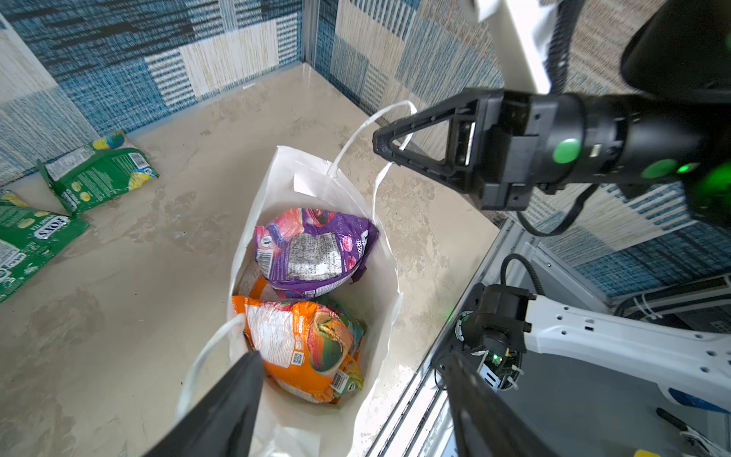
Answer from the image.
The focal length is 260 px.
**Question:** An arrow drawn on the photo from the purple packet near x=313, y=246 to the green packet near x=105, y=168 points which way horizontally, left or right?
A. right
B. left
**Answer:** B

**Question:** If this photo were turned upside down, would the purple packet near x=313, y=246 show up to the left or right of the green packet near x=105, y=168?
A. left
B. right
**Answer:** A

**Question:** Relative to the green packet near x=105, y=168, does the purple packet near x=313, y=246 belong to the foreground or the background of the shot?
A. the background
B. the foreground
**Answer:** B

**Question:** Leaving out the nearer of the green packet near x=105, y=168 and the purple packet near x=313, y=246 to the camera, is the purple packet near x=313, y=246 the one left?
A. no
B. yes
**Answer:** A

